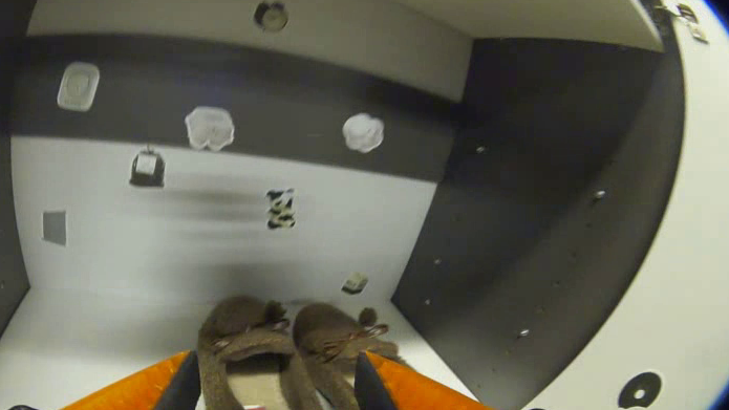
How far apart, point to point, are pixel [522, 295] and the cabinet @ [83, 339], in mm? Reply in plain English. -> Taking depth into account, pixel [522, 295] and the cabinet @ [83, 339] are 442mm apart.
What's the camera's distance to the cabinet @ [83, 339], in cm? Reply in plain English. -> The distance between the lens and the cabinet @ [83, 339] is 21.6cm.
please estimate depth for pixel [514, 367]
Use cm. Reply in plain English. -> In this image, the depth of pixel [514, 367] is roughly 28.3cm.
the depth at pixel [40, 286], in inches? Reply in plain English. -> From the viewpoint of this photo, pixel [40, 286] is 9.3in away.
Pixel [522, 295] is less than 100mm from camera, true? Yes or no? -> No.
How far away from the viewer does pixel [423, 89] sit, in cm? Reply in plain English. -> The camera is separated from pixel [423, 89] by 33.4cm.
